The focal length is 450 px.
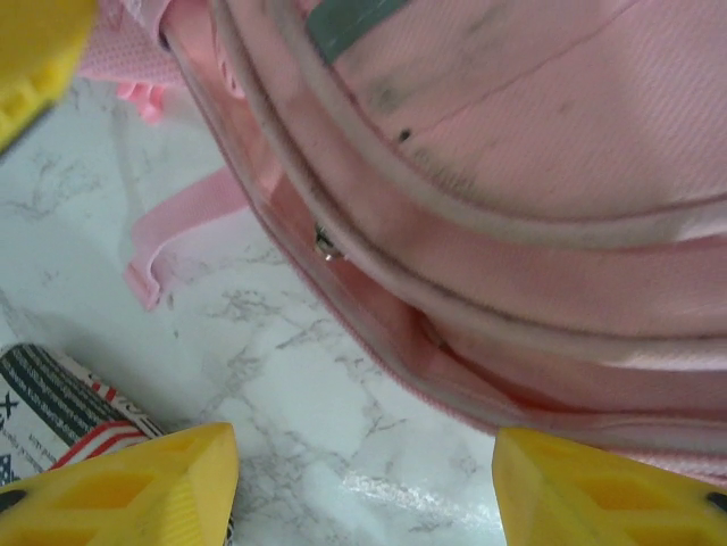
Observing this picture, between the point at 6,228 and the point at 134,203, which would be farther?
the point at 6,228

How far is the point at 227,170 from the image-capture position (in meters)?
0.202

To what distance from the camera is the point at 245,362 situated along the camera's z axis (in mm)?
199

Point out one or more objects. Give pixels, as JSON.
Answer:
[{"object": "student bag", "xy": [523, 171]}]

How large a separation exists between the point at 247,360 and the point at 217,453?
118mm

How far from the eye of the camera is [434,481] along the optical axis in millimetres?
166

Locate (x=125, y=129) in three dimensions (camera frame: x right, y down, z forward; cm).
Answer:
(-12.3, -7.6, 22.9)

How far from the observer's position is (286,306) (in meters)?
0.191

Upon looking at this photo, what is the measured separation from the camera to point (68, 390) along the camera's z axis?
0.208m

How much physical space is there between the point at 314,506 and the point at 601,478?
0.144 metres

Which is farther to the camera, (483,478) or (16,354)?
(16,354)

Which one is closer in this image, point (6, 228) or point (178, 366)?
point (178, 366)

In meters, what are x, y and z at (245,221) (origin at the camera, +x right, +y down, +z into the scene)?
(-0.052, -0.025, 0.199)

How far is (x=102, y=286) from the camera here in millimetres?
235

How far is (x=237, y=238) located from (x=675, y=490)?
0.581ft

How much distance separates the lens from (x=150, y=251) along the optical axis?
0.218m

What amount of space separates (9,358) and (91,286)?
5.0 centimetres

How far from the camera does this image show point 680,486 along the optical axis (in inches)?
2.60
